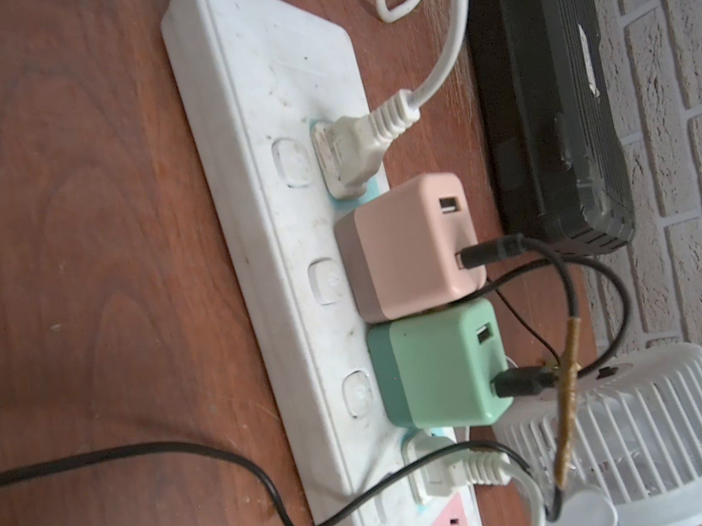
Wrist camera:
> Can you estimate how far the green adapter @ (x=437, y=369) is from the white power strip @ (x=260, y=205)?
approx 82 mm
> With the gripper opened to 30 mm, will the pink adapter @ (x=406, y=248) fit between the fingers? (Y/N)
N.
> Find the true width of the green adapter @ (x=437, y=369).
The green adapter @ (x=437, y=369): about 50 mm.
